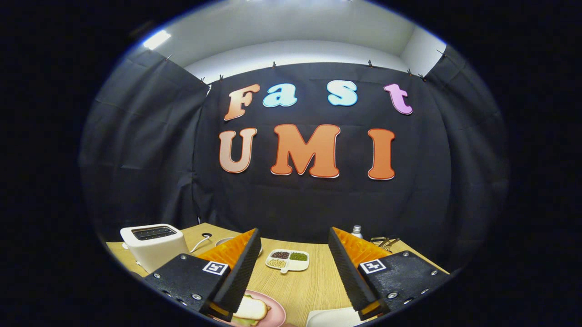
I'm checking: the small white divided dish at <288, 261> further than 70 cm from the camera? (Y/N)
N
Depth estimate for pixel <261, 263>, please. [cm] Leave out the unit.
42.7
What is the distance between the camera and the small bottle at <357, 230> (cm)? Leave out the unit.
41.7
Looking at this photo, would you say pixel <368, 97> is nearer to the camera than pixel <369, 227>? (Y/N)
N
How much is the distance from pixel <389, 198> to pixel <369, 227> (cm)? Leave out the unit.
20.5
Checking: how far is pixel <389, 198> from my camera right now (cm)? Leave out the unit.
66.2
Taking depth into account, what's the distance between the small bottle at <357, 230> and the small white divided dish at <288, 261> (cm)? Leave out the unit.
27.1
Tell me the distance between the camera and pixel <316, 77>. [cm] Leave out the unit.
86.9
